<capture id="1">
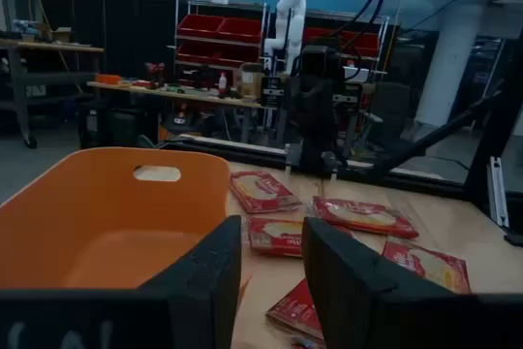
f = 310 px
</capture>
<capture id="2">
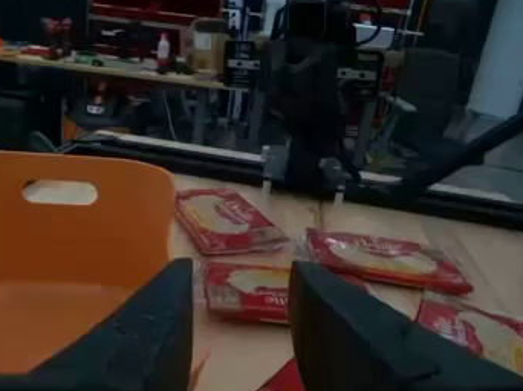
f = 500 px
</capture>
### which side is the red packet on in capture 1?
right

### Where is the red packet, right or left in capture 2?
right

